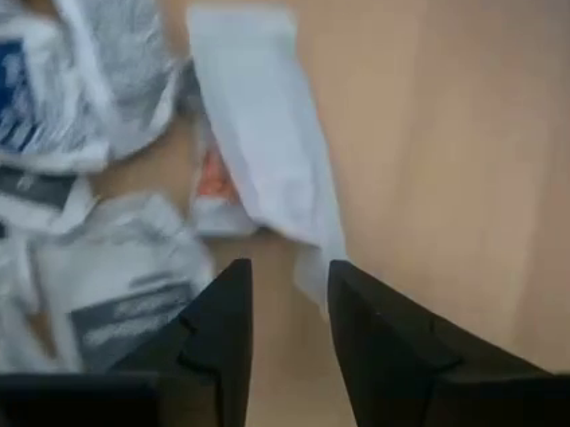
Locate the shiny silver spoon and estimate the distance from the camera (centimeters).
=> I don't see any shiny silver spoon in this image.
does pixel <316, 352> sit further than 7cm away from the lens
Yes or no?
=> Yes.
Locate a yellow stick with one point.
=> I can't spot any yellow stick.
Give the depth of the long white packet relative to the camera.
=> 12.1cm.
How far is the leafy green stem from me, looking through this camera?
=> I can't tell, because I don't see any leafy green stem.
